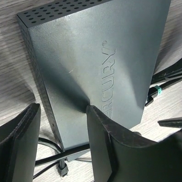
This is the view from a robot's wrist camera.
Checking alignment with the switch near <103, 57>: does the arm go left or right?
right

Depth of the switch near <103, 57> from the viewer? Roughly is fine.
around 0.12 meters

